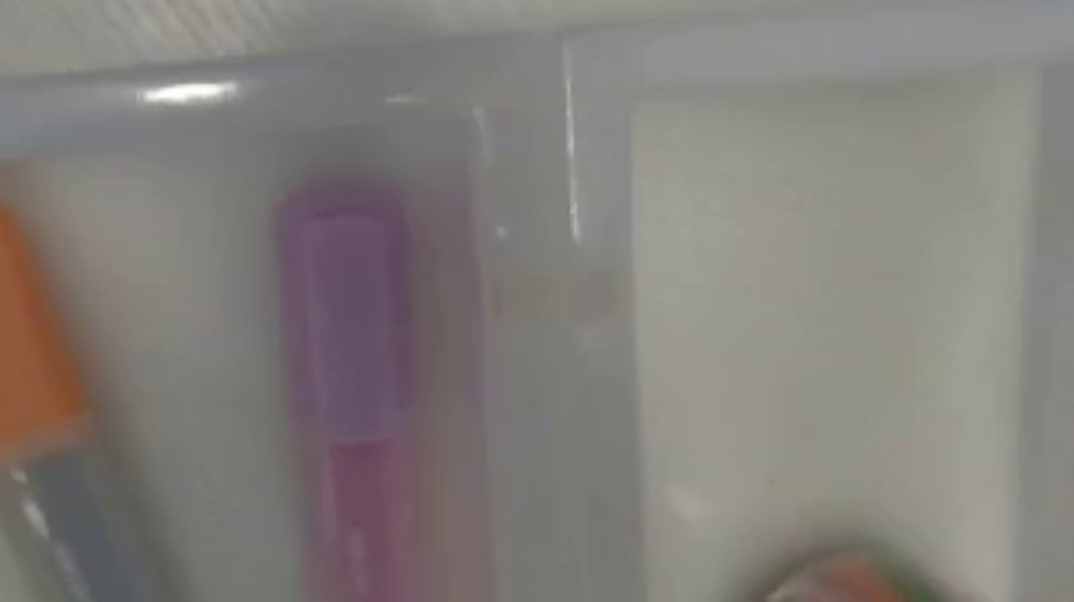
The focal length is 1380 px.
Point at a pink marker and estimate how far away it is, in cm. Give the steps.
Location: (344, 246)
Edge pixels: (303, 450), (412, 445)
Size in the image = sqrt((412 - 303)^2 + (450 - 445)^2) = 109 px
Physical size: about 2.0 cm
Depth = focal length * physical size / size in the image = 1380 * 2.0 / 109 = 25.3 cm
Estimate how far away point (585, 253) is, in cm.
18.7
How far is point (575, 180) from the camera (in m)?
0.184
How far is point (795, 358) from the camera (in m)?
0.270
